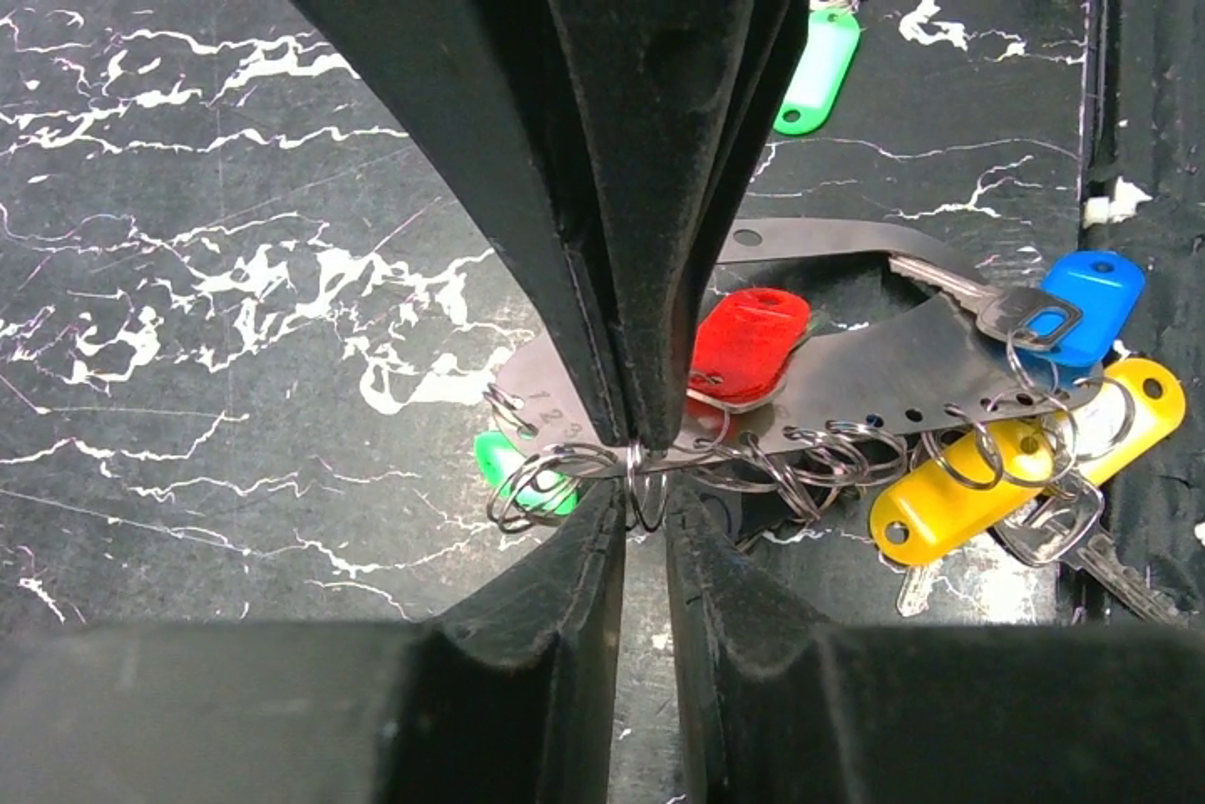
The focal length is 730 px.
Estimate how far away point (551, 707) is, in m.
0.054
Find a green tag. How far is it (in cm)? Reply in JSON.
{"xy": [832, 34], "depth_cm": 23.9}
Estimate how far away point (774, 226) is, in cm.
21.6
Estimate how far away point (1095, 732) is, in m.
0.030
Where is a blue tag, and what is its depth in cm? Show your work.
Position in the image: (1093, 277)
Edges: (1041, 287), (1122, 327)
Apparent span = √((1122 − 1041)² + (327 − 287)²) = 90 px
True span ≈ 2.1 cm
Depth = focal length × true span / apparent span = 730 × 2.1 / 90 = 17.0 cm
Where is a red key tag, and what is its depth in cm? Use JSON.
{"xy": [753, 327], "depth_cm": 16.4}
